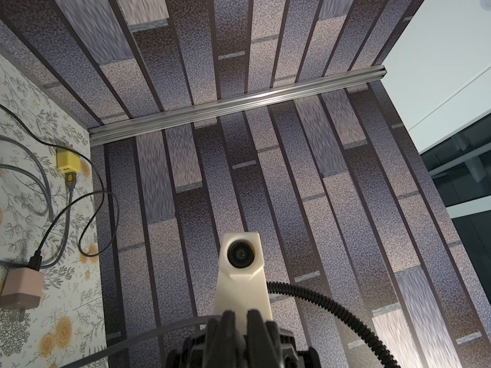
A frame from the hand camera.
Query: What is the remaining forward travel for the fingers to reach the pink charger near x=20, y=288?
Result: 0.170 meters
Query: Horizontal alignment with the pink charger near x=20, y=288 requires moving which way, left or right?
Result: left
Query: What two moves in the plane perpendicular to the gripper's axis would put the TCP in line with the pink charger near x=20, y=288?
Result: left by 0.287 meters, down by 0.178 meters
